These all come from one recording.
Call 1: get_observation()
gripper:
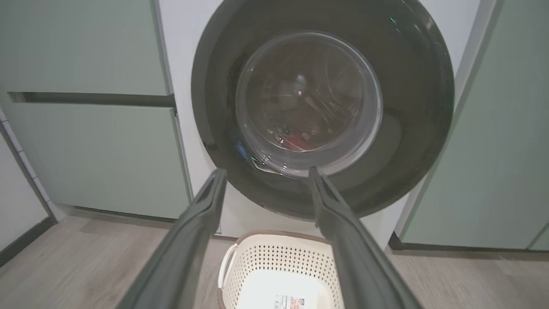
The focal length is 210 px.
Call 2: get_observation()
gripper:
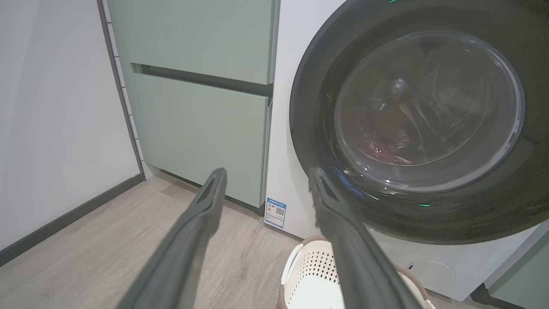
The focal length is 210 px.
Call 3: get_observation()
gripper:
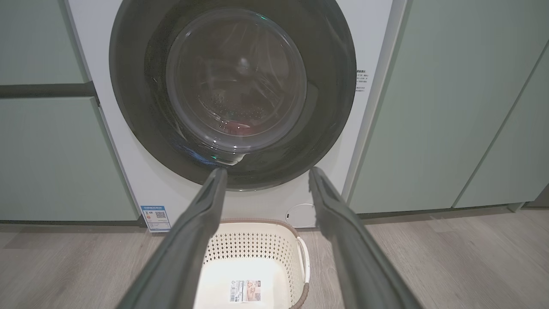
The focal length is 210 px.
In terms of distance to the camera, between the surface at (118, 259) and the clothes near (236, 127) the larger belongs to the surface at (118, 259).
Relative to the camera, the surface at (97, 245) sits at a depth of 66.8 cm.
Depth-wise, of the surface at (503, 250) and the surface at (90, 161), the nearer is the surface at (90, 161).
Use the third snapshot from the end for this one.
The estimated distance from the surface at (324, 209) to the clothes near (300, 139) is 45.5 cm.
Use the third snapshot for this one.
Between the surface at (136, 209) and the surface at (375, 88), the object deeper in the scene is the surface at (136, 209).
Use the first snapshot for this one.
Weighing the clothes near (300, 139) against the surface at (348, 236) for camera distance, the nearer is the surface at (348, 236).
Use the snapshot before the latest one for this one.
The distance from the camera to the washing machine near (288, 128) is 52.8 cm.
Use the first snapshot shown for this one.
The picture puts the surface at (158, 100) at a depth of 51.6 cm.
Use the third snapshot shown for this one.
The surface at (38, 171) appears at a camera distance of 53.0 cm.
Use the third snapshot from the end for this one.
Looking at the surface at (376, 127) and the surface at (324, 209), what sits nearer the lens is the surface at (324, 209).
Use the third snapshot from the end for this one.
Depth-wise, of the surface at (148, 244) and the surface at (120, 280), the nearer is the surface at (120, 280).
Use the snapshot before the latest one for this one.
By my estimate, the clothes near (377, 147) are 47.9 cm from the camera.
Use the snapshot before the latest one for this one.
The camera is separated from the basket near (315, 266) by 58.2 cm.
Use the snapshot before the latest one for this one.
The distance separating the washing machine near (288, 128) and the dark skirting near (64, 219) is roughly 88.7 cm.
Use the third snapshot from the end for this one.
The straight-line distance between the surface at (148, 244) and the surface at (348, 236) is 87.2 cm.
